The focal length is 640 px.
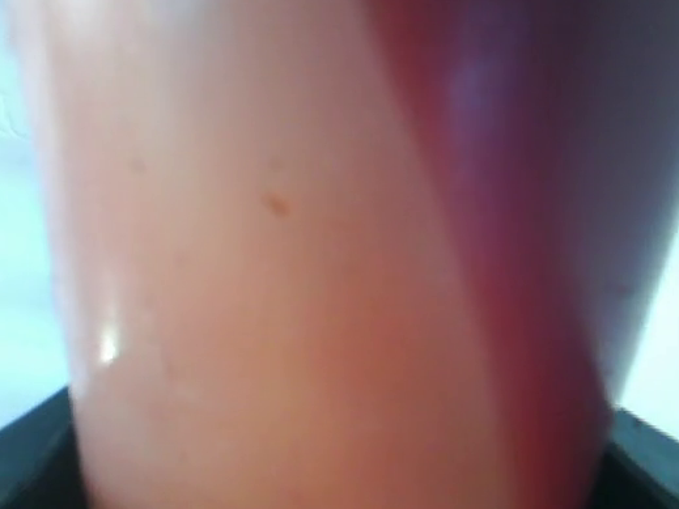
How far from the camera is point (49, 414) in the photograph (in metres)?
0.091

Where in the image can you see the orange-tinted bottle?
(297,289)

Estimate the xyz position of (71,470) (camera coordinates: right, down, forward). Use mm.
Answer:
(-35, 28, 84)

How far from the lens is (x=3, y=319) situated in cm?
67.8

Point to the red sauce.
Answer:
(531,223)

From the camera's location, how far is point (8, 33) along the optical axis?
65.3cm

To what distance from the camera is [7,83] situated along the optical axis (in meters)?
0.661

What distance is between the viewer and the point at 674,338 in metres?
0.325

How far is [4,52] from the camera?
0.655m

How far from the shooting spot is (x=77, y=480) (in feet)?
0.281

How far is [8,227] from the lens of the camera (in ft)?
2.211
